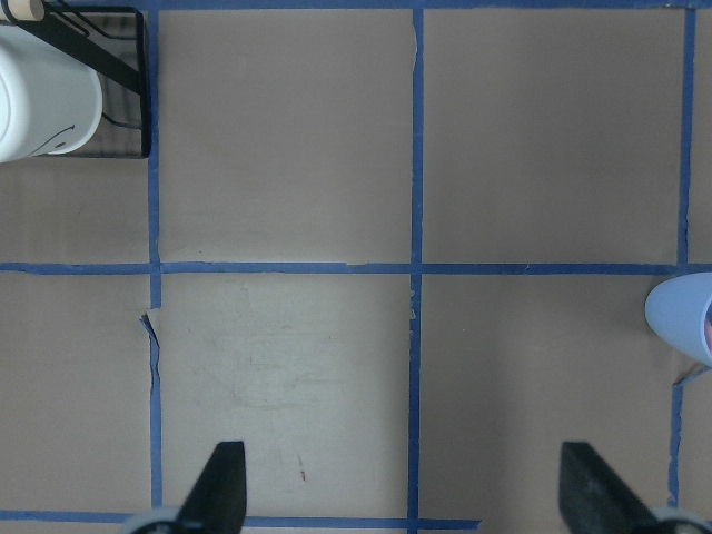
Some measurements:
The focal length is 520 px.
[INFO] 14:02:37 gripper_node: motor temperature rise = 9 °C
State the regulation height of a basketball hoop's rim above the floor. A regulation basketball rim is 10 feet, or about 3.05 metres, above the floor.
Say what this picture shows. A robot gripper's view looks down on a brownish-grey surface marked into a grid with blue tape, with a white cup-like object in a black rack at one corner and a light blue cup at the right edge.
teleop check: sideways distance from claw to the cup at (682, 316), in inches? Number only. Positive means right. 9.3
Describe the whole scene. A flat brownish-grey surface is divided into squares by strips of blue tape, some of them torn or peeling. A black wire rack with a white, rounded object sits in the top left corner, and a light blue cup lies at the right edge. Two dark gripper fingers reach in from the bottom.
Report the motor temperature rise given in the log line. The motor temperature rise is 9 °C.
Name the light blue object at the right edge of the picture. It is a cup lying on its side.
